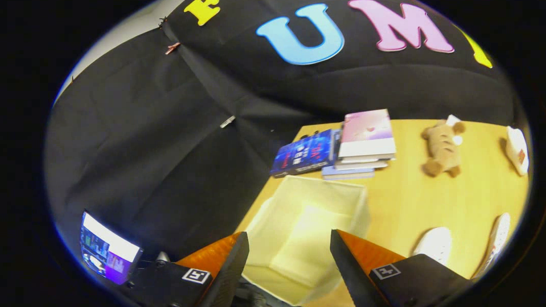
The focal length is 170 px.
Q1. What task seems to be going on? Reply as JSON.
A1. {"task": "handling a cream bin on a table", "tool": "two-fingered gripper"}

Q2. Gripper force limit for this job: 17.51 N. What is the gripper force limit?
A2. The gripper force limit is 17.51 N.

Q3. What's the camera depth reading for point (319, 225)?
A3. 413mm

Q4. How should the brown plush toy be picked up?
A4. Close the gripper gently around its body, as it looks soft and can be squashed.

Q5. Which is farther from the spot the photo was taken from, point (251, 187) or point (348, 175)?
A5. point (251, 187)

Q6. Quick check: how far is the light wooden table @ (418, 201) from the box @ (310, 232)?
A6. 315mm

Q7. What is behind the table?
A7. Black cloth with large colourful letters hangs behind the table.

